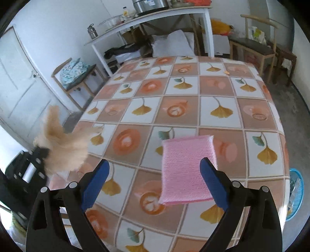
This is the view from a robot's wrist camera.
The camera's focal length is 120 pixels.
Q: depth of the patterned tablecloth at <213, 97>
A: Approximately 0.262 m
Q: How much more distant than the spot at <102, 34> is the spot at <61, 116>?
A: Approximately 0.611 m
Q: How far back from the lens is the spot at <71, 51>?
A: Approximately 1.151 m
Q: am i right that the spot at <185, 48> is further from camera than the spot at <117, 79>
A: Yes
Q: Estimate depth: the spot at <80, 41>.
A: Approximately 1.202 m
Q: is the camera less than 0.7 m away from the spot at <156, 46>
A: No
